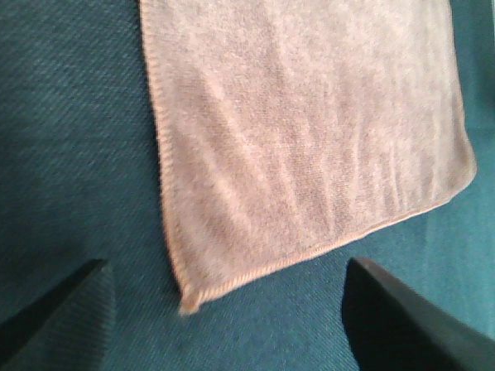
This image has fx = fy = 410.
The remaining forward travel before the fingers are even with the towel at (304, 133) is 12.0 cm.
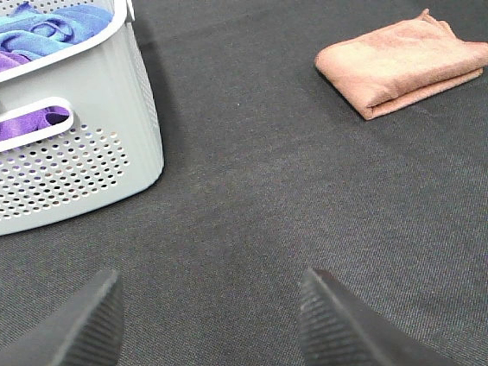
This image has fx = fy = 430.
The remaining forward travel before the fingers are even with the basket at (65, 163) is 28.3 cm.
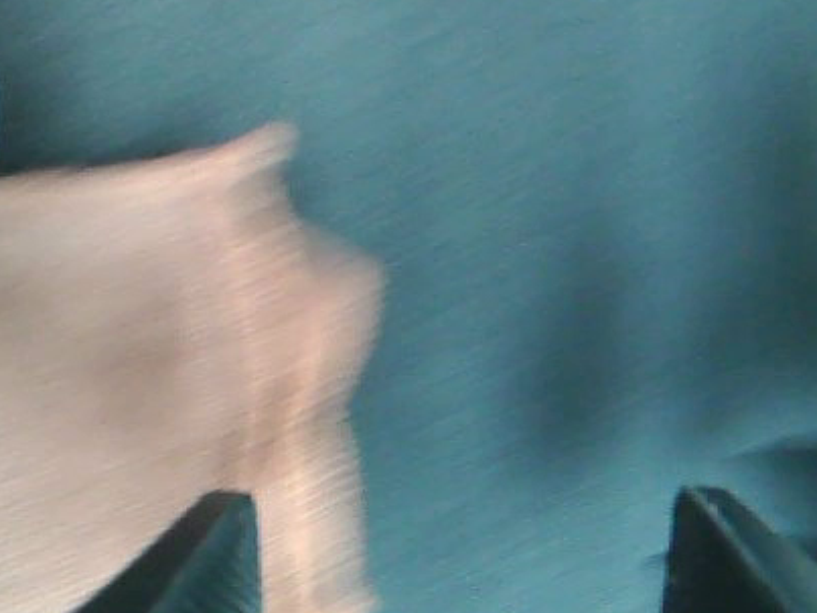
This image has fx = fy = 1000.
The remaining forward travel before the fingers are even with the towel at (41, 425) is 6.2 cm.
